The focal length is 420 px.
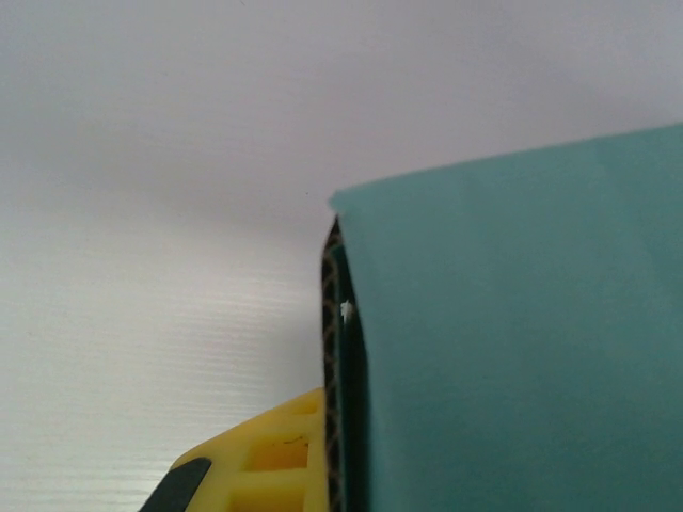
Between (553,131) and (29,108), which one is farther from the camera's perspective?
(553,131)

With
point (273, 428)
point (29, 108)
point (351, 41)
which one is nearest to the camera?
point (273, 428)

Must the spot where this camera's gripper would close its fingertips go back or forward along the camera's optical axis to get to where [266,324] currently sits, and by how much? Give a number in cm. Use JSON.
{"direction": "forward", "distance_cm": 9.3}

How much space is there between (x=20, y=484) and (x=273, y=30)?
21.4 centimetres

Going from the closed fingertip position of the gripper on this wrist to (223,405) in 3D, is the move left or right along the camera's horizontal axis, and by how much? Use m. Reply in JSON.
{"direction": "left", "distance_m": 0.052}

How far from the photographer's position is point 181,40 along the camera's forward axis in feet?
0.580

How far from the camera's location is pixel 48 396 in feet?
0.538

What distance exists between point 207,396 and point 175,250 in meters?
0.064

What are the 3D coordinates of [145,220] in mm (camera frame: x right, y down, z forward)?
(-80, -15, 173)

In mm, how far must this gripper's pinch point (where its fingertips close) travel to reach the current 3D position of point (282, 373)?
100

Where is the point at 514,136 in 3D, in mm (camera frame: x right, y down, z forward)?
(93, -63, 218)

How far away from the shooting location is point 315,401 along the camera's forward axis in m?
0.084

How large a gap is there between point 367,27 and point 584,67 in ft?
0.416

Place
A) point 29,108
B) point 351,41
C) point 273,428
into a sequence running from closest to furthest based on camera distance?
point 273,428 → point 29,108 → point 351,41

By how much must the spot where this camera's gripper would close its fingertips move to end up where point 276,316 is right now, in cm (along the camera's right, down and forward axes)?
(-2.9, -0.8, 9.4)

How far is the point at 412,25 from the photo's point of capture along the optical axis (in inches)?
8.03

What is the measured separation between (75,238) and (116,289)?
0.085 feet

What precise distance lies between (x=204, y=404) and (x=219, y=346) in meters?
0.026

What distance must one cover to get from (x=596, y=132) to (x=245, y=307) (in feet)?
0.695

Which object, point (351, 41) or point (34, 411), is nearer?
point (34, 411)

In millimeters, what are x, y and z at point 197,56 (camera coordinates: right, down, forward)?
(-60, -86, 179)

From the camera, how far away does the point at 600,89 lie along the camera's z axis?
0.764 ft

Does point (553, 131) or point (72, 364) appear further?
point (553, 131)

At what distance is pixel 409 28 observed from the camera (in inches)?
8.01

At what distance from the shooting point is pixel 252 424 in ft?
0.244

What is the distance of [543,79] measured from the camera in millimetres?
223

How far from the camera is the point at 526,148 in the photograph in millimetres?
220
